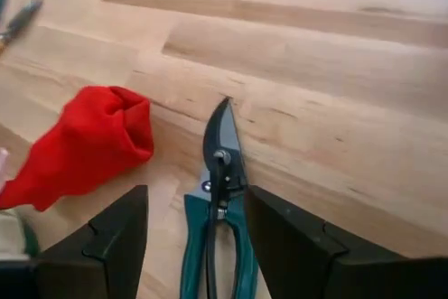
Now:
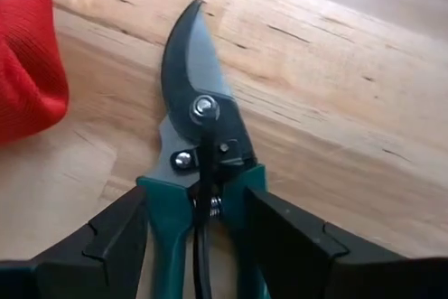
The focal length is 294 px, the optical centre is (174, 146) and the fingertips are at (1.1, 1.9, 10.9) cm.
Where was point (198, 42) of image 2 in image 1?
[226, 120]
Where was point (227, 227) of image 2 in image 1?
[232, 228]
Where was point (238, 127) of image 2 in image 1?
[239, 167]
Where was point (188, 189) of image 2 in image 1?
[209, 202]
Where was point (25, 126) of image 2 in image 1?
[133, 163]
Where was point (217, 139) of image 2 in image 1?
[227, 174]
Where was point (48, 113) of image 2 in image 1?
[138, 157]
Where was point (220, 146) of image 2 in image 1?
[225, 178]
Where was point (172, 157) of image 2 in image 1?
[203, 184]
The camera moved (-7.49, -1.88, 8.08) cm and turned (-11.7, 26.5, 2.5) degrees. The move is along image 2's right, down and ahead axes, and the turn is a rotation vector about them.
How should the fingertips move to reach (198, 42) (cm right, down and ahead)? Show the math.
In image 1: (226, 120)
Lens distortion: small
With the camera's turn undone = (226, 120) rotated by (11.7, -26.5, -2.5) degrees = (83, 55)
Shift in x = 83 - 198 = -115 px
Pixels from centre = 83 - 174 = -91 px
Depth = (focal length * move right - pixels from centre * move ahead) / shift = (294 * (-7.49) - (-91) * 8.08) / (-115) = (-2202.06 - (-735.28)) / (-115) = -1466.78 / (-115) = 12.8 cm
Right of the camera = (x - centre x) * depth / focal length = (198 - 174) * 12.8 / 294 = 1.0 cm
Down from the camera = (y - centre y) * depth / focal length = (42 - 146) * 12.8 / 294 = -4.5 cm
Offset = (right, down, depth) - fingertips = (1.0, -4.5, 12.8) - (1.1, 1.9, 10.9) = (-0.1, -6.4, 1.9) cm
Would the fingertips close on that exact spot? no
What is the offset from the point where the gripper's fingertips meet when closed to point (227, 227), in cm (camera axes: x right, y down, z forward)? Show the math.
In image 1: (232, 228)
Lens distortion: small
With the camera's turn undone = (232, 228) rotated by (11.7, -26.5, -2.5) degrees = (95, 166)
Shift in x = 95 - 227 = -132 px
Pixels from centre = 95 - 174 = -79 px
Depth = (focal length * move right - pixels from centre * move ahead) / shift = (294 * (-7.49) - (-79) * 8.08) / (-132) = (-2202.06 - (-638.32)) / (-132) = -1563.74 / (-132) = 11.8 cm
Right of the camera = (x - centre x) * depth / focal length = (227 - 174) * 11.8 / 294 = 2.1 cm
Down from the camera = (y - centre y) * depth / focal length = (227 - 146) * 11.8 / 294 = 3.3 cm
Offset = (right, down, depth) - fingertips = (2.1, 3.3, 11.8) - (1.1, 1.9, 10.9) = (1.0, 1.4, 0.9) cm
Would the fingertips close on that exact spot? maybe
